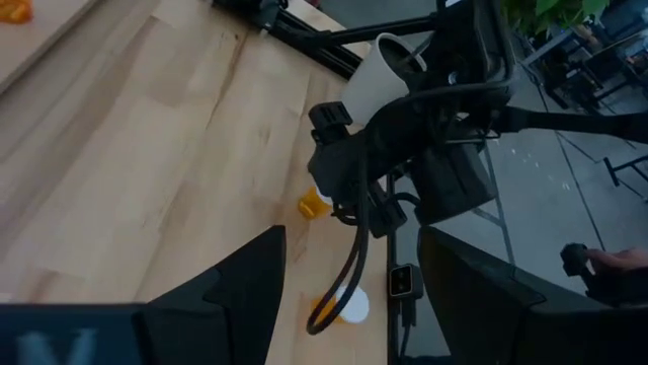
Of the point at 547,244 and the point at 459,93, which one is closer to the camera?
the point at 459,93

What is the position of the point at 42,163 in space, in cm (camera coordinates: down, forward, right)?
(-2.3, 34.2, -30.0)

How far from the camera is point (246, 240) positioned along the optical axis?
0.428 meters

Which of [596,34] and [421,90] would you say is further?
[596,34]

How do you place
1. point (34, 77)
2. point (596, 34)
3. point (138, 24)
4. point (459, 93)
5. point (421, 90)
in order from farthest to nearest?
point (596, 34), point (138, 24), point (34, 77), point (421, 90), point (459, 93)

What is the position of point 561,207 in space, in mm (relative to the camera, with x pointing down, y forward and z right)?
(205, 3119, 2259)

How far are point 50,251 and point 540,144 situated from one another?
4.198m

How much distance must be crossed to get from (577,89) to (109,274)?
5.169 m

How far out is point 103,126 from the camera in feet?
1.292

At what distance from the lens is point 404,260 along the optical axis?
562 millimetres

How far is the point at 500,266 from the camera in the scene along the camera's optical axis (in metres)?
0.075

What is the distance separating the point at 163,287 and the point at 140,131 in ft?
0.653

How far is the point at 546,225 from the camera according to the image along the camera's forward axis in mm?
2799

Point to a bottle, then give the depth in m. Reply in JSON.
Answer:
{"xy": [313, 204], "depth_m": 0.486}

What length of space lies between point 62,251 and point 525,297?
1.299 feet

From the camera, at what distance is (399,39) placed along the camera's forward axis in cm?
61.4

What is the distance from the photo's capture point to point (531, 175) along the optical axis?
10.092 feet

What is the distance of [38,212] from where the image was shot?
0.323 metres
